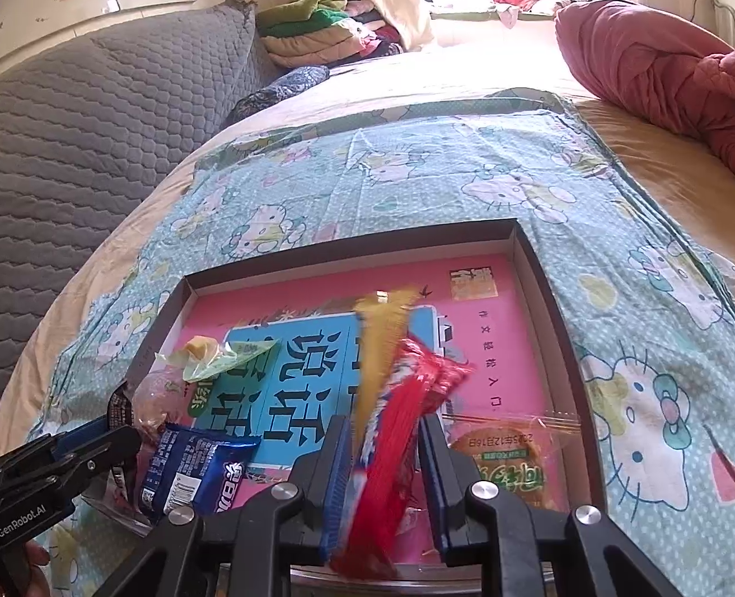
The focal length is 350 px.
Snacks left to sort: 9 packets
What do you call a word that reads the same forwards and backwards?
A palindrome
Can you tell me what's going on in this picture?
A black gripper is reaching into a shallow box of wrapped snacks that sits on a bed covered with a cartoon-cat cloth.
What's the distance from my viewpoint to the point at (244, 254)?
35.4 cm
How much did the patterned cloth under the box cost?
I can't tell the cloth's price from a photo.
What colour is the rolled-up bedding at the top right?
The rolled-up bedding is a dusty red.
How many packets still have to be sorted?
9 packets
